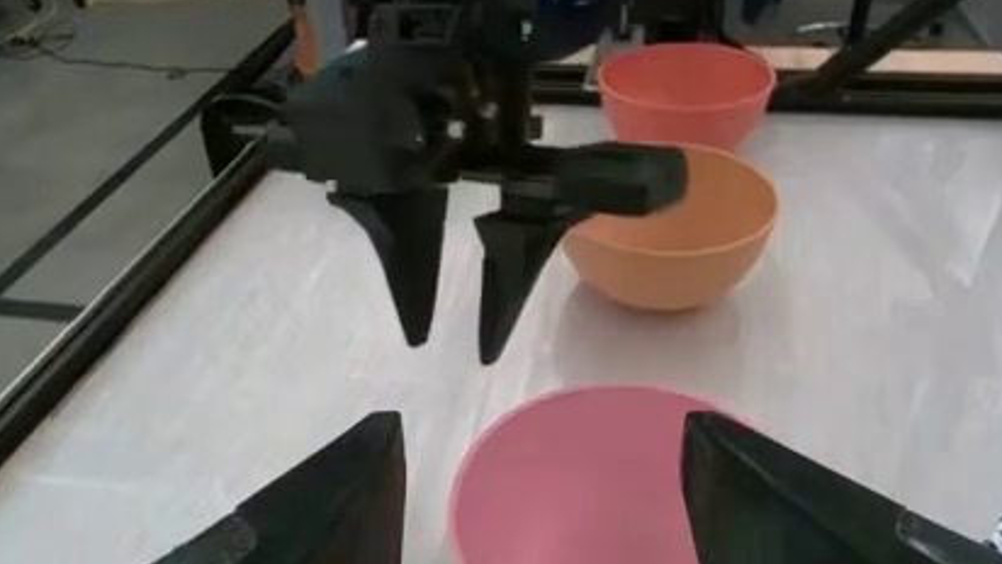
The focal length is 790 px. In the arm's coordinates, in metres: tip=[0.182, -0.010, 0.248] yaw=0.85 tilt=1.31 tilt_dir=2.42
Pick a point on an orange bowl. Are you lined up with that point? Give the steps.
Orange bowl: pixel (665, 261)
Going straight down, the gripper lands: below the picture
Gap right in the picture ≈ 0.106 m
Gap up in the picture ≈ 0.333 m
Picture right, in the arm's axes = (cos(yaw), sin(yaw)) = (cos(0.85), sin(0.85)) = (0.660, 0.751)
Picture up, in the arm's axes = (-sin(yaw), cos(yaw)) = (-0.751, 0.660)
Move = gap right × picture right + gap up × picture up = 0.106 × (0.660, 0.751) + 0.333 × (-0.751, 0.660) = (-0.180, 0.299) m
Goal = tip + move = (0.182, -0.010) + (-0.180, 0.299) = (0.002, 0.289) m
Distance to move = √((-0.180)² + 0.299²) = 0.349 m
Lined up (within 0.02 m)? 0.349 ≥ 0.02, so no
